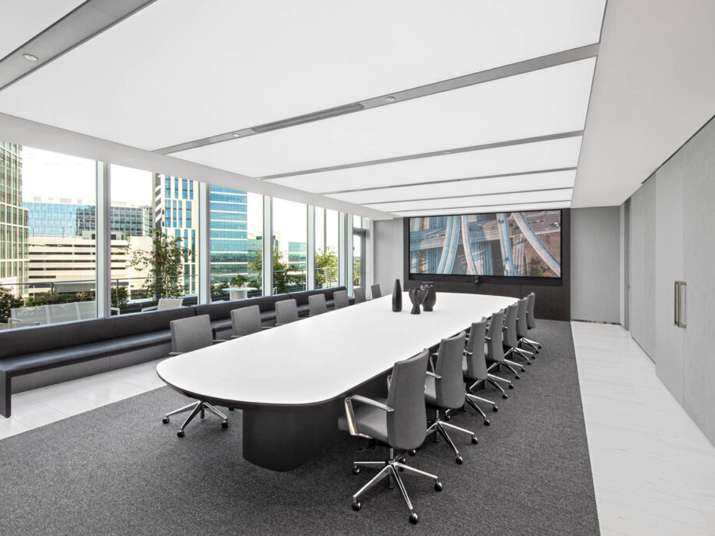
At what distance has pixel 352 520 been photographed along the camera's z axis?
88.0 inches

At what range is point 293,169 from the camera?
564 cm

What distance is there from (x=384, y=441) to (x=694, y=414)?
132 inches

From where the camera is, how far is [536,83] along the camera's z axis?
8.82 feet

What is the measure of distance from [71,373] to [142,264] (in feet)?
6.74

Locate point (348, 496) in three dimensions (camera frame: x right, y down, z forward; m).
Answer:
(-0.06, 1.51, 2.46)

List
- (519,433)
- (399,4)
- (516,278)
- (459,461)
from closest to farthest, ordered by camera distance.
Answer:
(399,4), (459,461), (519,433), (516,278)

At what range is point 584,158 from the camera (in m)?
4.61

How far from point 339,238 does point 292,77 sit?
341 inches

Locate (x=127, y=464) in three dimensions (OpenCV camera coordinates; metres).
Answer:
(-1.74, 1.49, 2.88)

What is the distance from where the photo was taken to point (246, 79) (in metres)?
2.74

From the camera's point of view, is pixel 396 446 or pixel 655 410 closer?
pixel 396 446

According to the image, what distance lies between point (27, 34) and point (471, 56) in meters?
2.68

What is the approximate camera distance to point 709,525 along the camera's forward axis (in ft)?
7.12

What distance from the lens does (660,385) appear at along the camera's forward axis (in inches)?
178

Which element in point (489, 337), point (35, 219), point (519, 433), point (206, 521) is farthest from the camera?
point (35, 219)

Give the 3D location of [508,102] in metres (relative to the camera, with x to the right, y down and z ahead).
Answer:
(1.26, -1.37, 3.04)

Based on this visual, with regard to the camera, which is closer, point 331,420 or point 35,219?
point 331,420

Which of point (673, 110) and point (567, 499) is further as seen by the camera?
point (673, 110)

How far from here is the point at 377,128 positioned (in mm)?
3742

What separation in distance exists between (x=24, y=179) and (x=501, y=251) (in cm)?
983

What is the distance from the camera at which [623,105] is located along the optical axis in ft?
9.66

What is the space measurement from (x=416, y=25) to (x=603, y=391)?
4.48 meters
